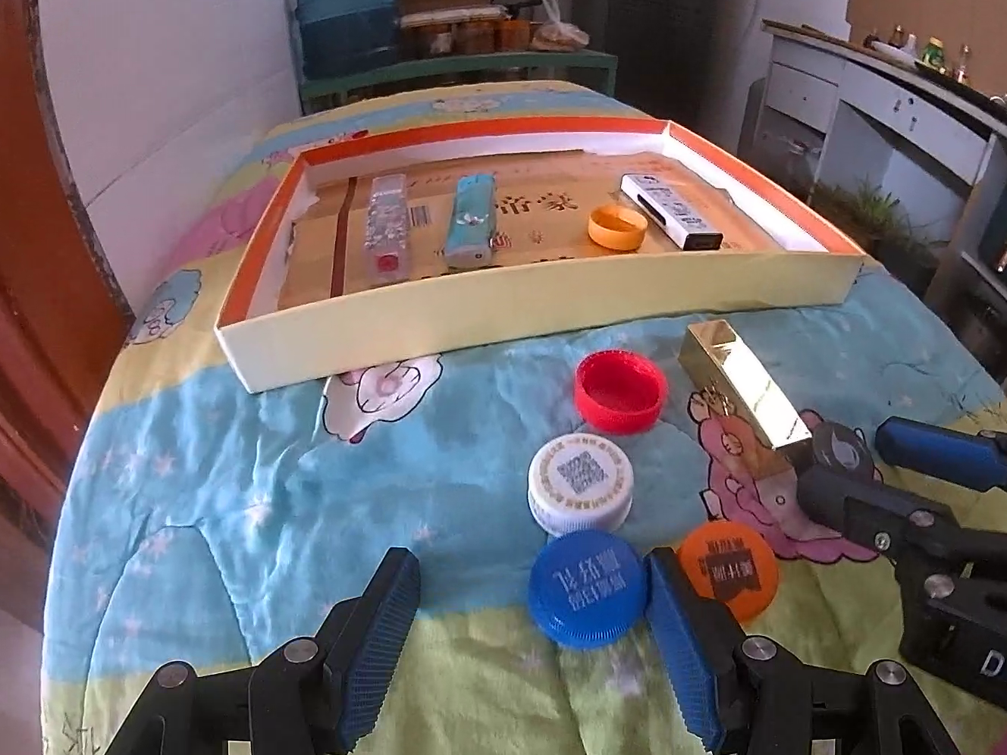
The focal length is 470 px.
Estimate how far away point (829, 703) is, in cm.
6.1
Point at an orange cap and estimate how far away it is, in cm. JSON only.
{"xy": [730, 565], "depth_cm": 11.0}
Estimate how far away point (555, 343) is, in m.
0.171
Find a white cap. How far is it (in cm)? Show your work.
Pixel: (578, 479)
Edge pixels: (528, 487), (633, 479)
Size in pixels = √((633 - 528)² + (487 - 479)²) = 105 px
Real size ≈ 2.9 cm
Distance from the camera = focal length · real size / size in pixels = 470 · 2.9 / 105 = 13.0 cm
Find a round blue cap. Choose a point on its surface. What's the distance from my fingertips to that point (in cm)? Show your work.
Where the fingertips would meet: pixel (534, 557), depth ≈ 13.1 cm
Round blue cap: pixel (587, 592), depth ≈ 10.6 cm
Ahead = object depth - fingertip depth = 10.6 - 13.1 = -2.5 cm
Right of the fingertips ≈ 1.3 cm
Down from the fingertips ≈ 0.2 cm
Total distance = √(ahead² + right² + down²) = √((-2.5)² + 1.3² + 0.2²) = 2.8 cm
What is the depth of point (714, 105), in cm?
186.8
